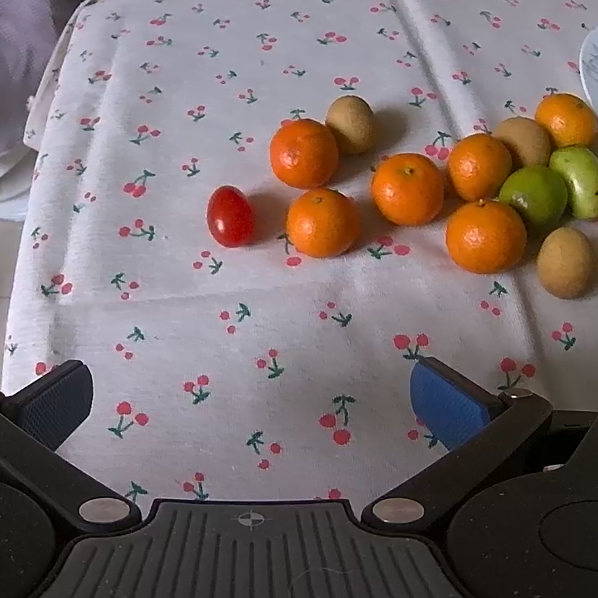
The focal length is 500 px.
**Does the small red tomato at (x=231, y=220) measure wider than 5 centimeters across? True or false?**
False

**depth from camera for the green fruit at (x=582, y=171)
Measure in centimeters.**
19.1

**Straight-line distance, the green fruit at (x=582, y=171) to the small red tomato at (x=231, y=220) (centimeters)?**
16.3

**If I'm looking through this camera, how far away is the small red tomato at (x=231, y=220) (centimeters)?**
21.8

